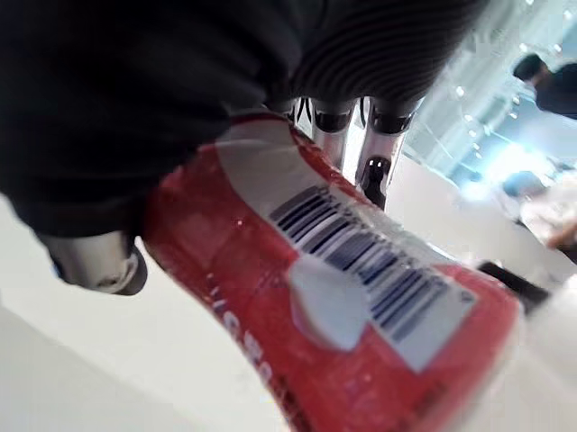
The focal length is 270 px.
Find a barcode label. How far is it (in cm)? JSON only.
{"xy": [361, 261], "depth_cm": 7.0}
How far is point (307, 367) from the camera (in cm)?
6.3
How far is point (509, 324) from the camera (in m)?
0.066
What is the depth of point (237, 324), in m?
0.073
